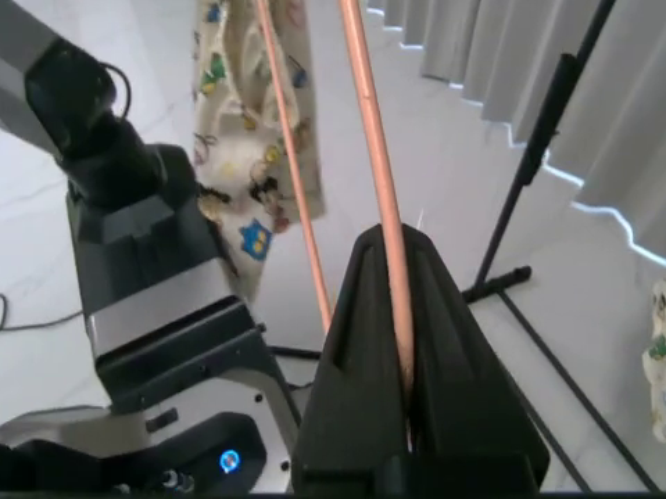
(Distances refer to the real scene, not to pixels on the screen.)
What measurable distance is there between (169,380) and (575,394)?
1.058 m

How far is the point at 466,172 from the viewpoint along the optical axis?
160.0cm

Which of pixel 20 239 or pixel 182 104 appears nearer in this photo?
pixel 20 239

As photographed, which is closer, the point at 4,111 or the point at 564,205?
the point at 4,111

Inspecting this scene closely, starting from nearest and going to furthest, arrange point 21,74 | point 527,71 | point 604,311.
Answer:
point 21,74, point 604,311, point 527,71

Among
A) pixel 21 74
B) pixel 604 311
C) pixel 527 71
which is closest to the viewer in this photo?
pixel 21 74

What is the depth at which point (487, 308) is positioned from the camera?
1.269 metres

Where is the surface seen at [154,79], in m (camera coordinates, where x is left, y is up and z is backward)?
(0.753, 0.724, -1.922)

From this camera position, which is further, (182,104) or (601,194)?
(182,104)

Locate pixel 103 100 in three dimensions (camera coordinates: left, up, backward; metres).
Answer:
(0.217, 0.142, -0.430)

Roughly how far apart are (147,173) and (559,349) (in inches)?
44.22

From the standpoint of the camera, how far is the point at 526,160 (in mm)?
893

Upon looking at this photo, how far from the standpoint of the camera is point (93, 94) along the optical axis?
1.376ft

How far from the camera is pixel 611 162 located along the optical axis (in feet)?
4.415

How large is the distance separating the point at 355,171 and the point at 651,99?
913mm

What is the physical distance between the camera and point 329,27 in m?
2.243

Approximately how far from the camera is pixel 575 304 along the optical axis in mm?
1266

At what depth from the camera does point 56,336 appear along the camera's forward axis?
121.8 centimetres

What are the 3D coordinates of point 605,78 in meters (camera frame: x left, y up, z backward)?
(-0.827, 0.519, -1.300)

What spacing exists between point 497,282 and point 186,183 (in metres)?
1.016

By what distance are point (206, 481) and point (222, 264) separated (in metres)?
0.204

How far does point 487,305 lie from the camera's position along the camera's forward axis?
1.272m

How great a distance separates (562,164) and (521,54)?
0.416 meters
